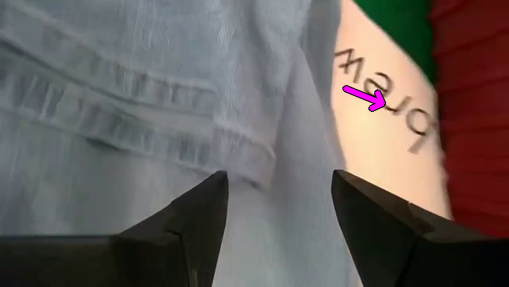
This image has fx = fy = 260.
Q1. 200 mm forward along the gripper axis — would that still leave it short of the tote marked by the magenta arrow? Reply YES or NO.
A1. NO

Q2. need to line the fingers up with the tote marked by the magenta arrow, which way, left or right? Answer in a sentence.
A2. For the tote marked by the magenta arrow, it's right.

